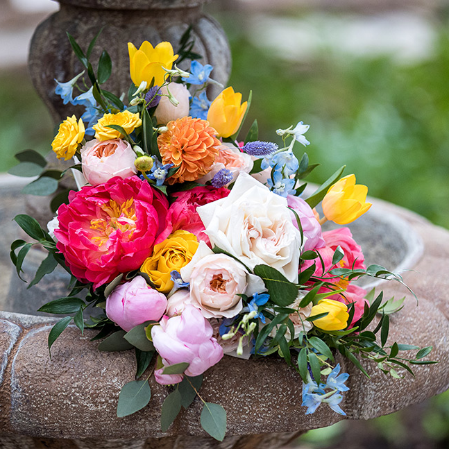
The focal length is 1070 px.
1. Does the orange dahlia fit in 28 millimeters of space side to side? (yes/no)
No.
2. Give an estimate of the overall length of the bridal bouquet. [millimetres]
447 millimeters.
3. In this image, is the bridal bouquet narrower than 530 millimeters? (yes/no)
Yes.
